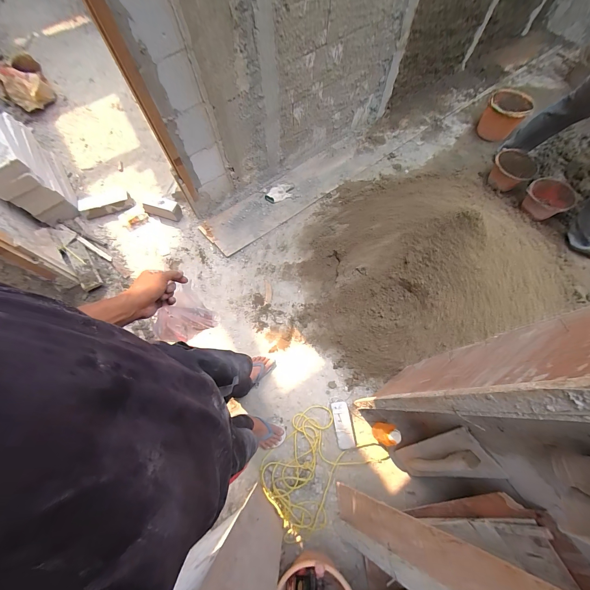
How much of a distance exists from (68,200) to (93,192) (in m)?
0.23

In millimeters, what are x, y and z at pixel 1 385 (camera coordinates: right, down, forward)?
(-164, 51, 151)

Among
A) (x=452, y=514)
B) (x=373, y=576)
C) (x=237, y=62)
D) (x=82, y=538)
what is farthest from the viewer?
(x=237, y=62)

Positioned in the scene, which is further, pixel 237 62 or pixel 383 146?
pixel 383 146

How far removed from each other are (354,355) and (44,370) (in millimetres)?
1322

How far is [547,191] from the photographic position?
1618mm

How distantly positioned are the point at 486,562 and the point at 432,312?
2.658 feet

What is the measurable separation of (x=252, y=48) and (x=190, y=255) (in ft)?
3.56

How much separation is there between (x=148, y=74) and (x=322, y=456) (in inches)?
69.43

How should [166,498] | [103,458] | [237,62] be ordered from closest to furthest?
[103,458], [166,498], [237,62]

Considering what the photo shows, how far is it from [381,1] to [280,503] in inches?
99.59

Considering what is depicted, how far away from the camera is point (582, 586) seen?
713 mm

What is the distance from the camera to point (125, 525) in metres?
0.17

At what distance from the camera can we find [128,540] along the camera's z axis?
0.559 ft

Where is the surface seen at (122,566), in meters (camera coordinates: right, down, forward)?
(-0.102, 0.160, 0.159)

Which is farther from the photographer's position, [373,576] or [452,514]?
[373,576]

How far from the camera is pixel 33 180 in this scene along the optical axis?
153.1cm

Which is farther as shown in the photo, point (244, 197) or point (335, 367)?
point (244, 197)

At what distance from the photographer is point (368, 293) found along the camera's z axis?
1374 millimetres

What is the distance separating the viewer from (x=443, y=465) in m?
0.95

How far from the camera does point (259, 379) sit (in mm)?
1377

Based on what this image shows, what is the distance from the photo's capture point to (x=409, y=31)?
5.365 ft

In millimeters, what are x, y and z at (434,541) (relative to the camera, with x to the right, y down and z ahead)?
(415, 729, 800)
